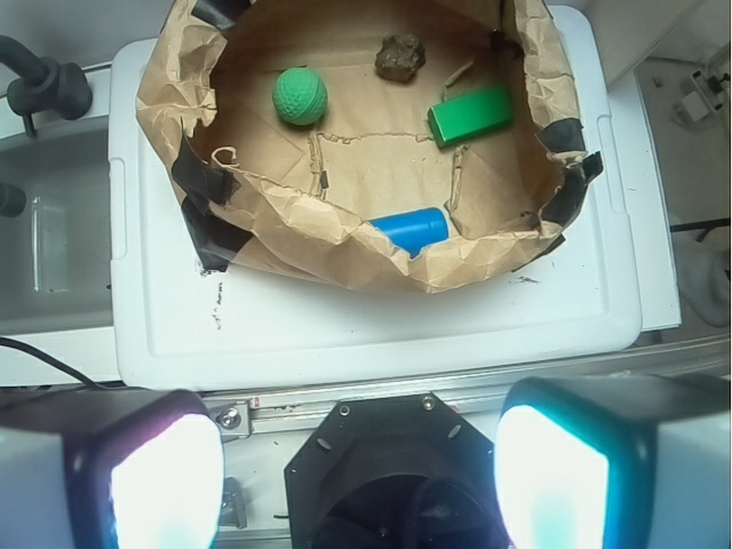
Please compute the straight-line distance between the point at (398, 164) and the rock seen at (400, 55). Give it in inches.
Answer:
Roughly 3.6 inches in a straight line.
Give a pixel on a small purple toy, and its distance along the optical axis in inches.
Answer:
I don't see a small purple toy.
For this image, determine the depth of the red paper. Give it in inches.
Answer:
I'd need a view that shows the red paper, and this one doesn't.
